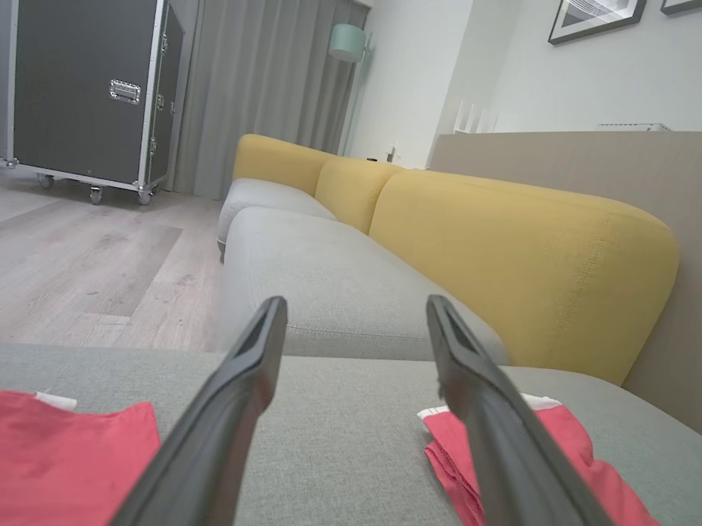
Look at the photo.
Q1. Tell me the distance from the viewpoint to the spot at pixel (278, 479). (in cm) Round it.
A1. Looks like 23 centimeters.

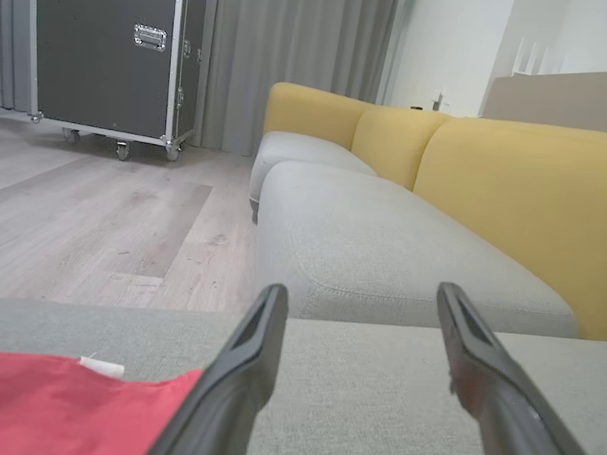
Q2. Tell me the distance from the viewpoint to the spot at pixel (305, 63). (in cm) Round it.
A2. Looks like 337 centimeters.

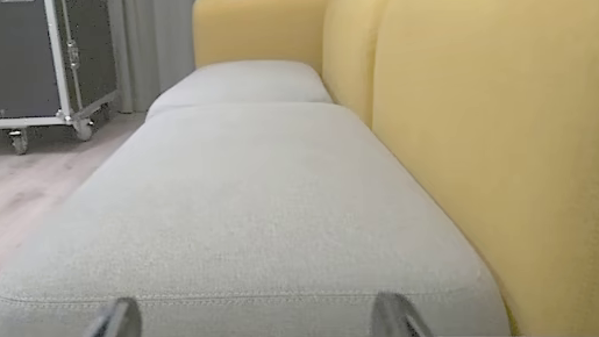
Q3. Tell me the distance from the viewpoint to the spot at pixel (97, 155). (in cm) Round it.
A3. Looks like 248 centimeters.

